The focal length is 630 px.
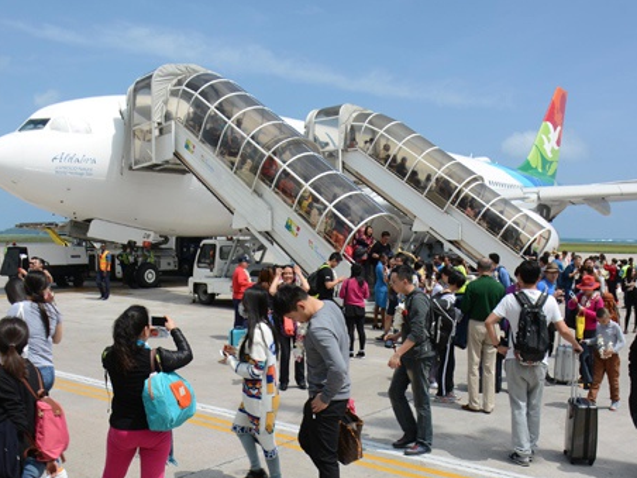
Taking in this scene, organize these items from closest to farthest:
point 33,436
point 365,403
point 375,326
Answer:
point 33,436 → point 365,403 → point 375,326

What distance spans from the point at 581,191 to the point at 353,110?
12.9 m

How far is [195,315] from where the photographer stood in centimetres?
1401

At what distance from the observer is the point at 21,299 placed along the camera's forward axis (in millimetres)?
5503

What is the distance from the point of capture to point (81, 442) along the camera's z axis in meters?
5.69

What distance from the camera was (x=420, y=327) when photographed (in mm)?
5282

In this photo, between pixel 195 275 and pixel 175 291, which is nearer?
pixel 195 275

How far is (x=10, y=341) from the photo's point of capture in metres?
3.38

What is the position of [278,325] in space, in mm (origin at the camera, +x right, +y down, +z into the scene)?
(-483, 1030, 7535)

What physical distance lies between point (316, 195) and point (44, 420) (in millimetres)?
10929

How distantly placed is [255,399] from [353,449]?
2.42ft

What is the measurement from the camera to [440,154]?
18.8 meters

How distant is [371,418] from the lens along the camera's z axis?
21.9ft

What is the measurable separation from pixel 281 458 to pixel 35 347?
225cm

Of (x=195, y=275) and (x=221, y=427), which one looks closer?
(x=221, y=427)

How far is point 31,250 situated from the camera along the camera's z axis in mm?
18257

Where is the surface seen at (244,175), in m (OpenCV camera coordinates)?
(-1.78, -1.52, 15.09)

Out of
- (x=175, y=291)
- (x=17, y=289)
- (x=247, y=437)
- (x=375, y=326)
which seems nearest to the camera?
(x=247, y=437)

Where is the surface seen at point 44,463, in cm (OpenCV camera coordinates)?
(-149, 122, 339)

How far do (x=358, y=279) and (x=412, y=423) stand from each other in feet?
14.0

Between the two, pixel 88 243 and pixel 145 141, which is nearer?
pixel 145 141

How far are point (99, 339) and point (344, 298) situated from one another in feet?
14.8

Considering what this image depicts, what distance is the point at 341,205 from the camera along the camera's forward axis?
13857 millimetres
